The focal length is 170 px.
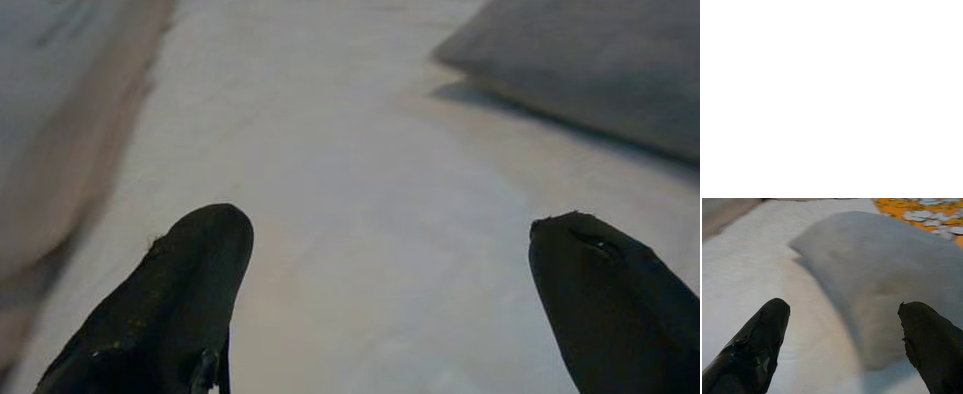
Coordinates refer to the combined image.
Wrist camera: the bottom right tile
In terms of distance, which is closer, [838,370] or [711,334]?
[838,370]

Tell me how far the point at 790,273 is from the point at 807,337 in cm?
21.0

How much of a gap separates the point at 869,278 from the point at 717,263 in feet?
1.59

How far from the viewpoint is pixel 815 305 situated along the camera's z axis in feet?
1.16

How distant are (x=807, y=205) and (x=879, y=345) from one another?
968mm

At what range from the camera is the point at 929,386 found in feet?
0.24

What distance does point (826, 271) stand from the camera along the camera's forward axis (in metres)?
0.30

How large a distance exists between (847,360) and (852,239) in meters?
0.20

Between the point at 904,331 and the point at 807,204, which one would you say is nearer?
the point at 904,331

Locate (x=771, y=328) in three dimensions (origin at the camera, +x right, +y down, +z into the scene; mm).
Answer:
(-28, 15, 74)

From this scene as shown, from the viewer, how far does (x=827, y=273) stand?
29.5 cm

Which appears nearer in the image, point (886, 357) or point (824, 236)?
point (886, 357)

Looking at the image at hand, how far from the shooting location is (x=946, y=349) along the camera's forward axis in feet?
0.21

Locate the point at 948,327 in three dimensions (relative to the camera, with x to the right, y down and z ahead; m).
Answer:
(0.049, 0.014, 0.069)

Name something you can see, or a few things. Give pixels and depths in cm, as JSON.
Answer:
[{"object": "grey pillow", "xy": [897, 275], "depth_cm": 20.0}]

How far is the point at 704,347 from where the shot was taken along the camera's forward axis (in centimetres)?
28.8

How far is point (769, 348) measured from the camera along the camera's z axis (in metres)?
0.07

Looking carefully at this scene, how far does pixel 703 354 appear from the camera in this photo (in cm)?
28.1
